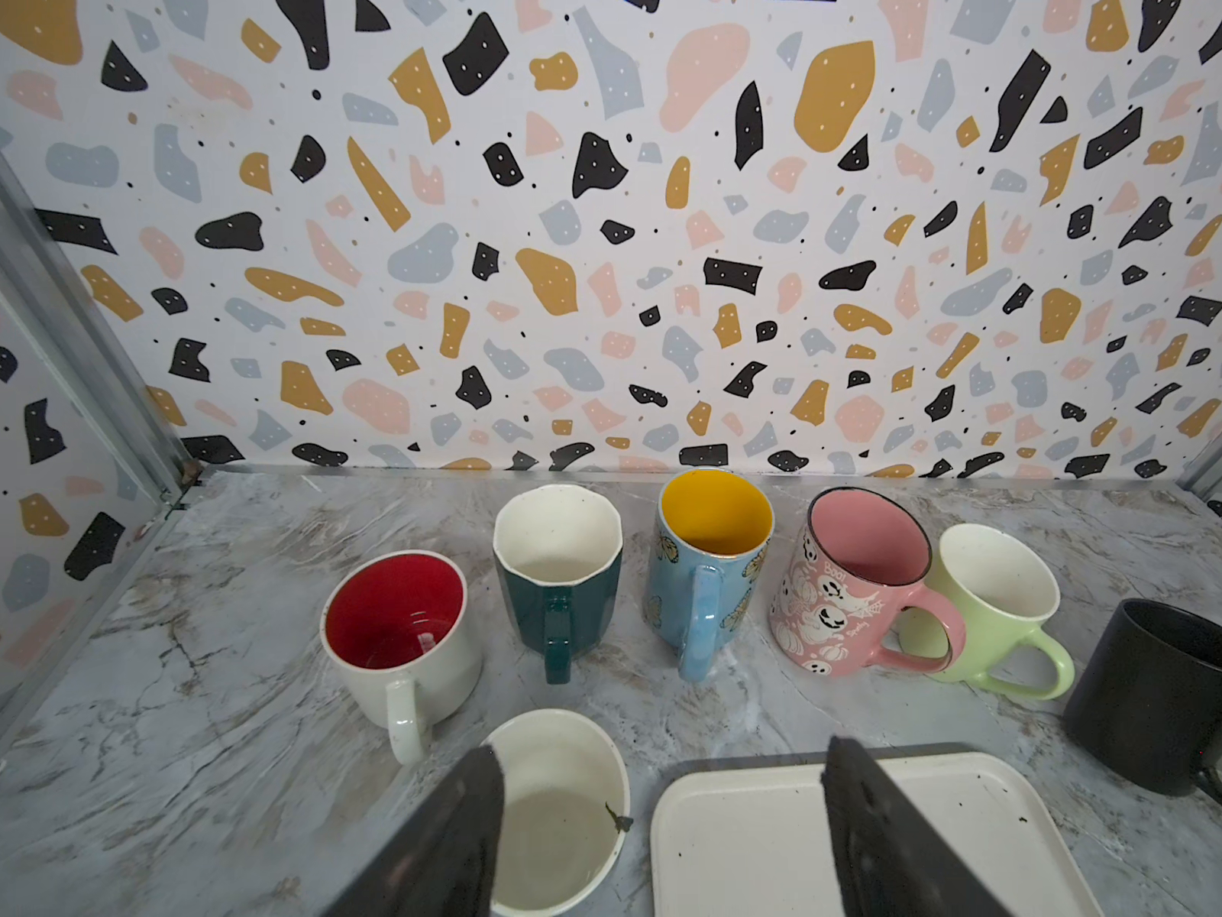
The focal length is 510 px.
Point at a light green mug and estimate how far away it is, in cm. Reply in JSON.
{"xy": [999, 584], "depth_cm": 40.5}
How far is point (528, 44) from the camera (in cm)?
34.0
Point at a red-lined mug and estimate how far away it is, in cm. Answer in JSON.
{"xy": [867, 545], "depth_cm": 40.1}
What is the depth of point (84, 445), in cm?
42.4
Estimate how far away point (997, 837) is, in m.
0.34
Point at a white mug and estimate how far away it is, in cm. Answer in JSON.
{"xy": [398, 635], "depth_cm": 36.9}
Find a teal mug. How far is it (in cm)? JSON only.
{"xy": [556, 529], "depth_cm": 37.3}
